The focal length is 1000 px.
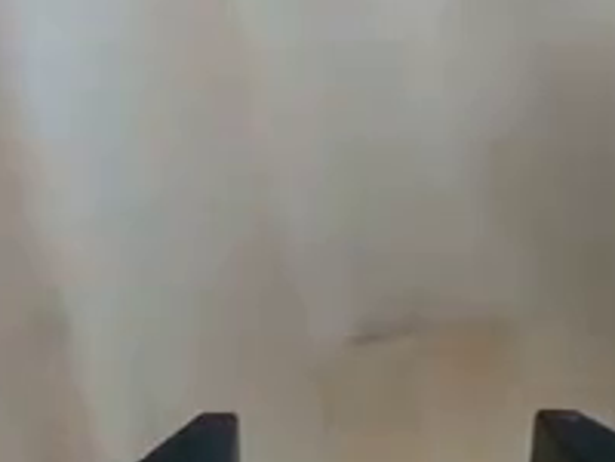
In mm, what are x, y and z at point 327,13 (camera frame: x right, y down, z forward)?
(4, -46, 215)

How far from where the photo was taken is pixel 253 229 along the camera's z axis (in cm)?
20.7

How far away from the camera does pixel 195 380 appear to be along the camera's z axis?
0.20 metres

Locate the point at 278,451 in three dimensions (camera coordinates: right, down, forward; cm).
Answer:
(-0.6, 4.5, 20.3)

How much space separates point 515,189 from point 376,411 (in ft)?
0.18

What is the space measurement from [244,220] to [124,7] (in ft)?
0.16

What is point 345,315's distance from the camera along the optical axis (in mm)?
209

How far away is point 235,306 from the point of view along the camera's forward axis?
205 mm

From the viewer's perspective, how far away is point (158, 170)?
0.21m

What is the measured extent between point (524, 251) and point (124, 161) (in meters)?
0.09

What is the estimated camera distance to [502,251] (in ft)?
0.71

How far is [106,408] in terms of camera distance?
0.20m

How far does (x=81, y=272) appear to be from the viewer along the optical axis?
201 mm

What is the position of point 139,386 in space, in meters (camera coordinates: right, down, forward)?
(-0.034, 0.031, 0.200)

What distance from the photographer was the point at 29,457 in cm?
19.5

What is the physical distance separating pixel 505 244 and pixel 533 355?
0.081 ft

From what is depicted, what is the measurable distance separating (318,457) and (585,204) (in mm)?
80

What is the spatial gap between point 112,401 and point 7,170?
0.05 meters
